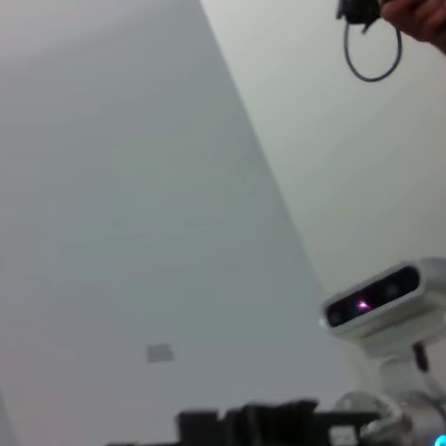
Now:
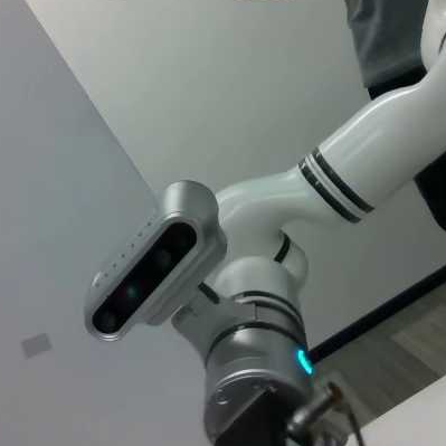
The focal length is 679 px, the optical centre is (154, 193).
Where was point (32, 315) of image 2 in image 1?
[161, 325]
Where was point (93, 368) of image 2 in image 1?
[207, 388]
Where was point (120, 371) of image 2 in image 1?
[231, 398]
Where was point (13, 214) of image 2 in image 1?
[164, 227]
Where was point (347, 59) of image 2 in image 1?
out of view
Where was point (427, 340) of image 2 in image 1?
out of view
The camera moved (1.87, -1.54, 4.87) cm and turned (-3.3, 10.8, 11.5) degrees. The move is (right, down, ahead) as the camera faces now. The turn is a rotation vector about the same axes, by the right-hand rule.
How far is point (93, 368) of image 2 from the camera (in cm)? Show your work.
Same point in image 1: (207, 388)
Lens distortion: small
Corrected for the turn = (207, 388) rotated by (3.3, -10.8, -11.5) degrees = (113, 345)
Shift in y = 345 - 368 = -23 px
Pixels from centre = 345 - 193 = 152 px
Depth = (focal length × move down - pixels from centre × move ahead) / shift = (679 × (-1.54) - 152 × 4.87) / (-23) = (-1045.66 - 740.24) / (-23) = -1785.9 / (-23) = 77.6 cm
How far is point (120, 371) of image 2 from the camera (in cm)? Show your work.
Same point in image 1: (231, 398)
Lens distortion: small
Corrected for the turn = (231, 398) rotated by (3.3, -10.8, -11.5) degrees = (138, 348)
Shift in y = 348 - 371 = -23 px
Pixels from centre = 348 - 193 = 155 px
Depth = (focal length × move down - pixels from centre × move ahead) / shift = (679 × (-1.54) - 155 × 4.87) / (-23) = (-1045.66 - 754.85) / (-23) = -1800.51 / (-23) = 78.3 cm
